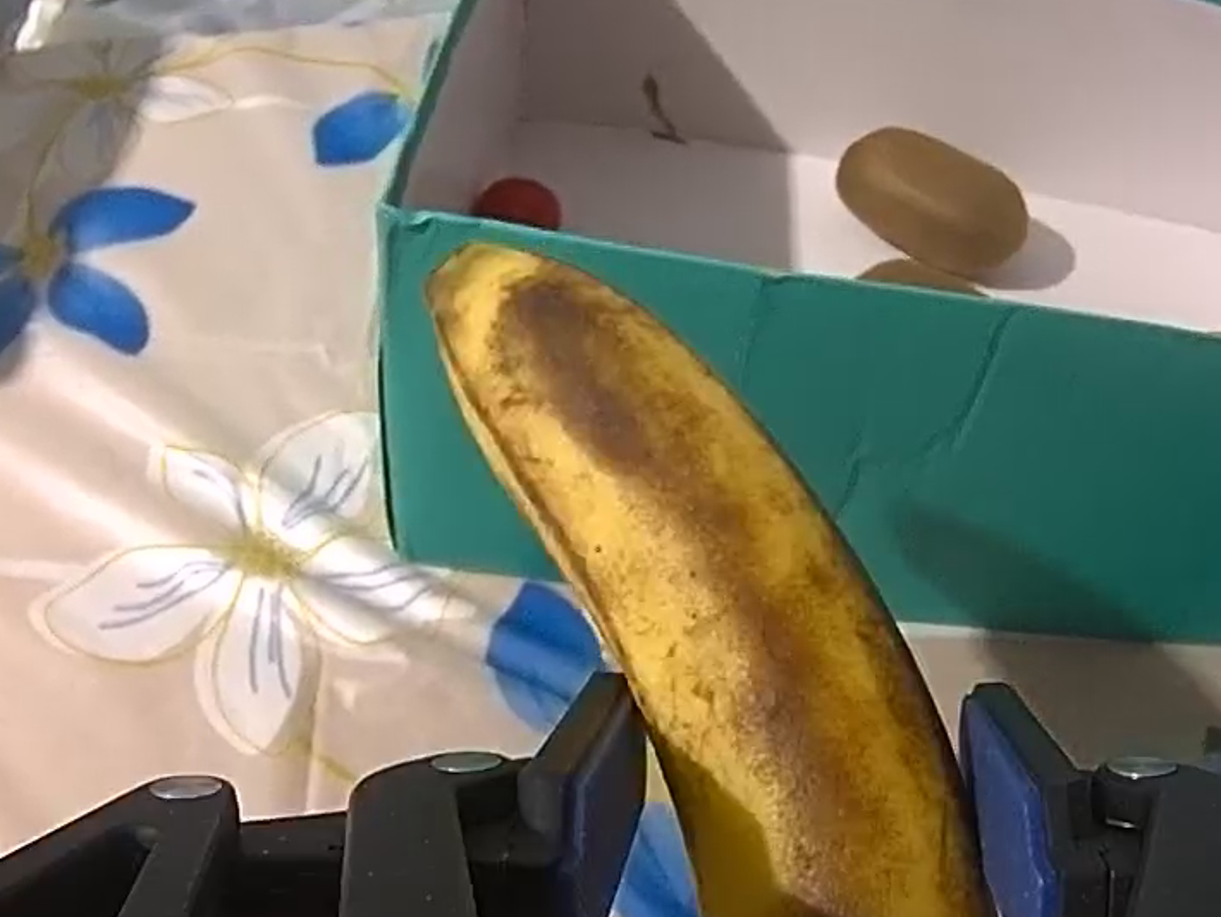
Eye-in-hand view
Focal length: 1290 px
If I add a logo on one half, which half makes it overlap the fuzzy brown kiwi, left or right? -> Right
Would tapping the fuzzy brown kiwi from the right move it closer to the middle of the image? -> Yes
